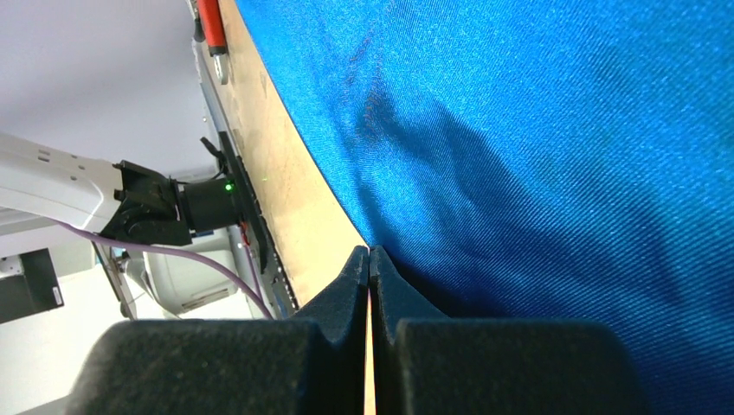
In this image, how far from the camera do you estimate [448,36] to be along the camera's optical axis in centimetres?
8.6

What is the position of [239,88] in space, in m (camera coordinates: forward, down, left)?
(0.353, -0.118, 0.127)

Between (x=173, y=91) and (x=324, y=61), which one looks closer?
(x=324, y=61)

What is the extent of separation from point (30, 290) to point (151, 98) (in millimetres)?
852

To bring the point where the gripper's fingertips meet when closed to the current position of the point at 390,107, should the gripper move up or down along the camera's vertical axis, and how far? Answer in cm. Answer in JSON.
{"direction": "up", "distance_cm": 4.8}

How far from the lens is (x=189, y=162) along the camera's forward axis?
0.772 metres

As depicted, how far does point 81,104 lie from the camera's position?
0.584m

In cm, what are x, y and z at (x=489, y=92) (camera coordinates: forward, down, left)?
(8.0, -2.6, -2.5)

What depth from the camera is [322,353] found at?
4.0 cm

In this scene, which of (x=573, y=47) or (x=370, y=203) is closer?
(x=573, y=47)

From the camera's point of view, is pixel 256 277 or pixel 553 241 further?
pixel 256 277

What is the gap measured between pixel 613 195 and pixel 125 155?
31.83 inches

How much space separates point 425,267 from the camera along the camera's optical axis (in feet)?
0.398

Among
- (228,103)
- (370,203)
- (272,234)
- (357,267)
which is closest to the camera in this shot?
(357,267)

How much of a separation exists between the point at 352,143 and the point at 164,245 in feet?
1.210

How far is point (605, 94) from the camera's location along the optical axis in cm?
6.0

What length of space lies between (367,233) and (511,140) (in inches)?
3.33

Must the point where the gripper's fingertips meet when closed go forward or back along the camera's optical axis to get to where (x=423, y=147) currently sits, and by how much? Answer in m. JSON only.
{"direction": "back", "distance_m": 0.044}

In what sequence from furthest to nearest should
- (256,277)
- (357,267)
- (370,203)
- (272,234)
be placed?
1. (256,277)
2. (272,234)
3. (370,203)
4. (357,267)

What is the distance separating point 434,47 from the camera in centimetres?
9.1

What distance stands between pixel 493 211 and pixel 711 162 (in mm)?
42

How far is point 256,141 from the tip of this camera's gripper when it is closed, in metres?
0.235

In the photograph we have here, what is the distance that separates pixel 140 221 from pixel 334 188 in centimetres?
32.0

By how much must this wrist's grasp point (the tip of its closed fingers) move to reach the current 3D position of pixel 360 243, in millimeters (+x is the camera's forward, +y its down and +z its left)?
(24, -2, 5)

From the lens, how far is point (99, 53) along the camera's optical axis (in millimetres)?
541

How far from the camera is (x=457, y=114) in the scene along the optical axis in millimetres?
91

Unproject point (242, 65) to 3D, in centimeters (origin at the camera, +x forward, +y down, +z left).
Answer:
(31.0, -12.3, 10.9)
